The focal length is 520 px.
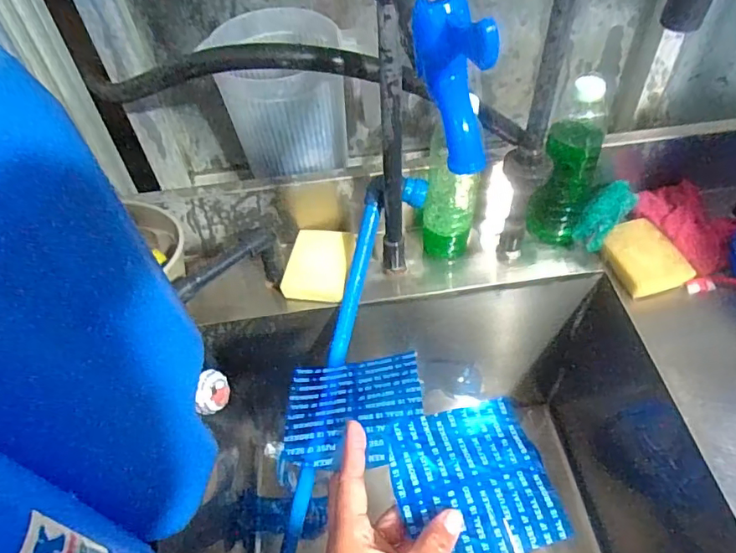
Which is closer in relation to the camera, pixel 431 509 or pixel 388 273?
pixel 431 509

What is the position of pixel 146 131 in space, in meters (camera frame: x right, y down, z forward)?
(-0.297, -0.194, 0.715)

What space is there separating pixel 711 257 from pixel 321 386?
0.51m

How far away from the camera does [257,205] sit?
2.157 ft

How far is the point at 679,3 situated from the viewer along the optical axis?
26.1cm

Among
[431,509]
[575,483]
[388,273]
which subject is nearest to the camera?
[431,509]

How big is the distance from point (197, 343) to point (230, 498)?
16.74 inches

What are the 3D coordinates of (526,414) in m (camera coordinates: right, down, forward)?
(0.277, 0.242, 0.901)

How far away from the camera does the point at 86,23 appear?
612mm

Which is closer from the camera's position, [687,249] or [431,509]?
[431,509]

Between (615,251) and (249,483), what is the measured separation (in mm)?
634

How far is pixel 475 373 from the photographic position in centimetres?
95.2

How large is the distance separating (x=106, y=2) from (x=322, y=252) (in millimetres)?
369

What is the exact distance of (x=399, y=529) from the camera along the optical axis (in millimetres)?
333

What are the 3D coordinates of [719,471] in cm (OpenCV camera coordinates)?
(33.2, 18.4, 47.9)

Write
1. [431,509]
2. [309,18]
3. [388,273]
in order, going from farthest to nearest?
[388,273] → [309,18] → [431,509]

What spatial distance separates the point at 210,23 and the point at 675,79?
59.8 centimetres

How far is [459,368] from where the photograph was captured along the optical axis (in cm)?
94.5

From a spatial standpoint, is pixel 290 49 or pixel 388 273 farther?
pixel 388 273

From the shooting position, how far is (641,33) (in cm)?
68.2

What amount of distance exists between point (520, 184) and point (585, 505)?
1.720ft

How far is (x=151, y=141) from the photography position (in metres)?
0.73

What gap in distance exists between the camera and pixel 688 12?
259 mm
